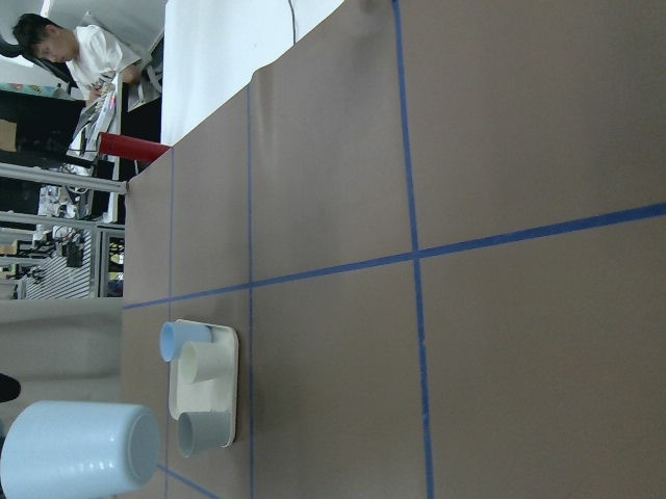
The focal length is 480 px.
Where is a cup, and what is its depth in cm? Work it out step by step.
Position in the image: (177, 333)
Edge pixels: (160, 341), (210, 341)
Size in the image = 210 - 160 = 50 px
True size: about 10.0 cm
Depth = focal length * true size / size in the image = 480 * 10.0 / 50 = 96.0 cm
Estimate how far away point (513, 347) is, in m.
0.47
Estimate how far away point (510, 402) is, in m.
0.46
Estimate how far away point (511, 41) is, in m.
0.49
